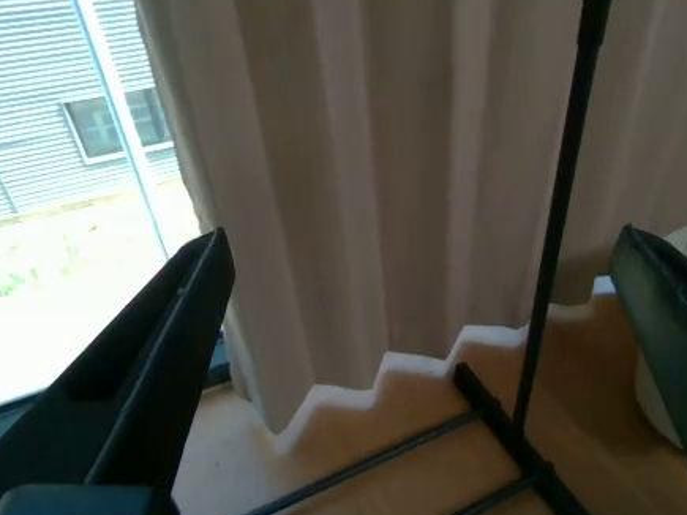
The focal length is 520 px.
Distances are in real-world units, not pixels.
How far are point x=575, y=46 and point x=324, y=451 from each other?
Answer:
85.7cm.
How do point x=324, y=451 and point x=575, y=46 compare, which is closer to the camera?
Answer:
Point x=575, y=46.
What is the distance between the camera and point x=368, y=294?
Answer:
96.0cm.
How far from the camera would you say point x=430, y=228 is?
Answer:
94.0cm.
How far away does point x=368, y=334 sit from the point where this was shot?
Answer:
100.5cm.
Please report the distance between the lens and point x=285, y=217.
Answer:
81.8cm.
Can you tell if point x=536, y=71 is more than 100cm away from the camera?
Answer:
No.
